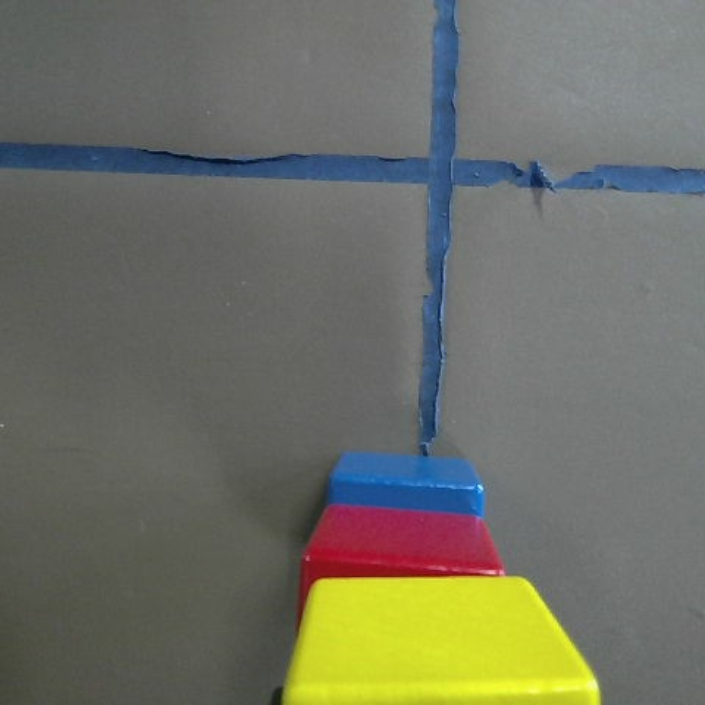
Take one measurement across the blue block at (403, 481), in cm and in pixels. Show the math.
Actual span ~ 4.8 cm
Opposite edges: (331, 475), (482, 488)
Span in the image = sqrt((482 - 331)**2 + (488 - 475)**2) = 152 px
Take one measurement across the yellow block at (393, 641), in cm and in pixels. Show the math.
Actual span ~ 5.2 cm
Opposite edges: (297, 641), (570, 641)
Span in the image = 570 - 297 = 273 px
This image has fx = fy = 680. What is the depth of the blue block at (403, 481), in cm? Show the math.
Distance = focal length * actual span / span in the image = 680 * 4.8 / 152 = 21.5 cm
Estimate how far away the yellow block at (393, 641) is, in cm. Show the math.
Distance = focal length * actual span / span in the image = 680 * 5.2 / 273 = 13.0 cm
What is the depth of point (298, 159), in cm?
26.4
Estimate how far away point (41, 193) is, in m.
0.27
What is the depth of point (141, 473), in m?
0.27
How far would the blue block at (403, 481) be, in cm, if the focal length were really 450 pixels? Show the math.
Distance = focal length * actual span / span in the image = 450 * 4.8 / 152 = 14.2 cm
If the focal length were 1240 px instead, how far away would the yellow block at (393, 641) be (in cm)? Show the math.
Distance = focal length * actual span / span in the image = 1240 * 5.2 / 273 = 23.6 cm
